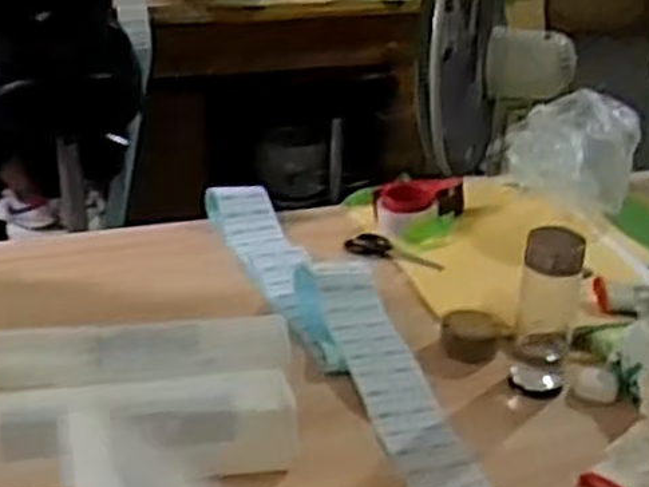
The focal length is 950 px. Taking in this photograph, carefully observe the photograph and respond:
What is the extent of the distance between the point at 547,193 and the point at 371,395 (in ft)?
1.655

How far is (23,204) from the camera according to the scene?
2585 mm

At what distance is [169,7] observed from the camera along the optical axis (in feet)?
8.453

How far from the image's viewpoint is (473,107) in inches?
64.83

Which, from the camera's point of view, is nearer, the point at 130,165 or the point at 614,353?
the point at 614,353

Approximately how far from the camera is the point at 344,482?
3.000ft

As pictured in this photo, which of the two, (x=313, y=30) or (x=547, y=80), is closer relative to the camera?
(x=547, y=80)

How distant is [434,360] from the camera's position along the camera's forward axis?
3.631ft

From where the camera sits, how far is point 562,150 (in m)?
1.360

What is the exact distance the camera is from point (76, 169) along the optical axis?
7.459 ft

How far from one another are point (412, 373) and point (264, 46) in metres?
1.834

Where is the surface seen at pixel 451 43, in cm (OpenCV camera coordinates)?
(21.3, -33.6, 159.2)

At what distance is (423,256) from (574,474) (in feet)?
1.565

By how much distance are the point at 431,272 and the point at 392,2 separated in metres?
1.733

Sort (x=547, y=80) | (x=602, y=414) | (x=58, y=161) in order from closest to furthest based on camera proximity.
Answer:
(x=602, y=414)
(x=547, y=80)
(x=58, y=161)

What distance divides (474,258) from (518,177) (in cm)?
20.6

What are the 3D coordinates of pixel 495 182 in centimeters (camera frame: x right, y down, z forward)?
(27.0, -9.6, 148.9)

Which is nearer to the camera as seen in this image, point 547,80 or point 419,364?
point 419,364

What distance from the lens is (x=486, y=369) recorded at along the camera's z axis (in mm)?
1090

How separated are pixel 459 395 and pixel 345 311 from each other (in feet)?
0.599

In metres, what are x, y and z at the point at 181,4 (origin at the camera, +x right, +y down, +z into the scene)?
(-0.386, -0.648, 2.627)

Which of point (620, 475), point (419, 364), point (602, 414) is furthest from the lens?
point (419, 364)

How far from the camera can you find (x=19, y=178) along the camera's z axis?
253.3 centimetres
